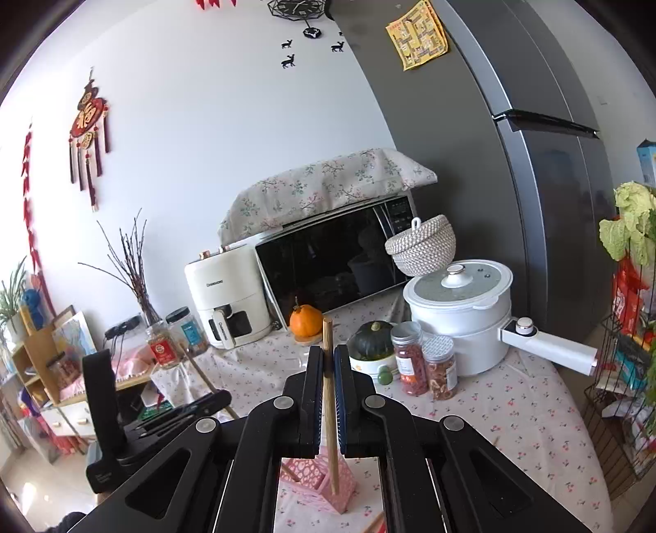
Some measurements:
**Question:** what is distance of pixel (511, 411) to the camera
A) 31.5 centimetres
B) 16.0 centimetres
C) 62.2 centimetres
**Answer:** A

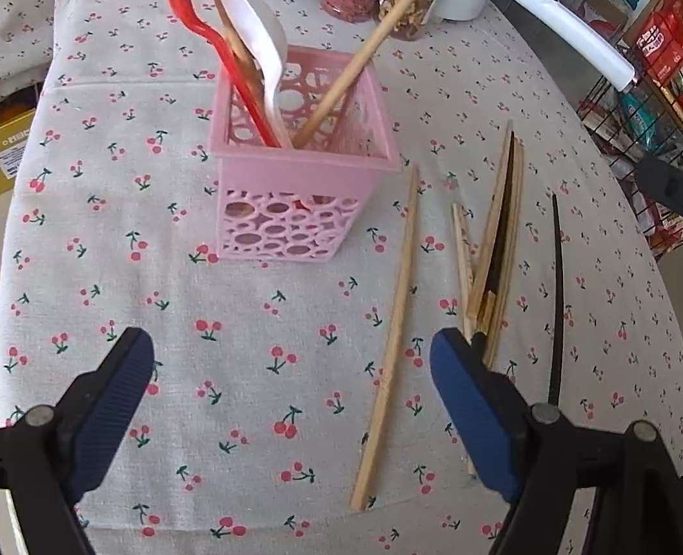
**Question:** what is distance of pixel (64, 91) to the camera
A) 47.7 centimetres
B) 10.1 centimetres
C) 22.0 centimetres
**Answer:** C

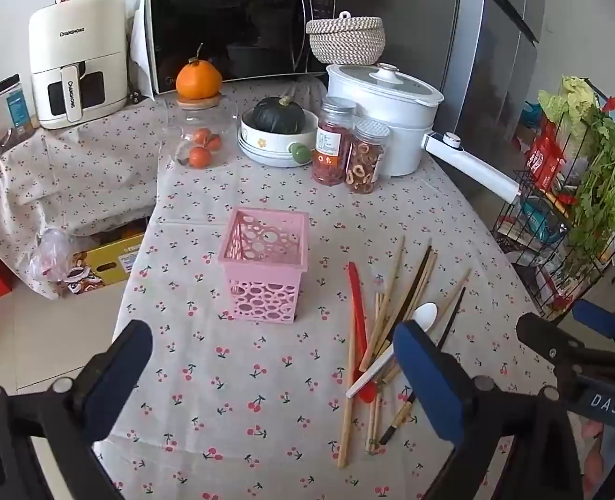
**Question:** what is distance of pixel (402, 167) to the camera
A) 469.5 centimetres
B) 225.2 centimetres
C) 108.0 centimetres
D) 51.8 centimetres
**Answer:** D

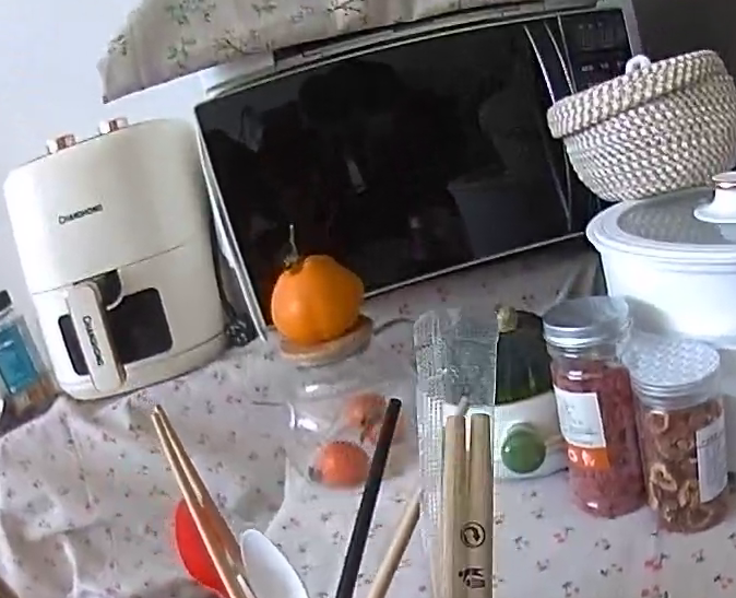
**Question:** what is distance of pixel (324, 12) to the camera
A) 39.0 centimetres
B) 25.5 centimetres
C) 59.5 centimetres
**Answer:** C

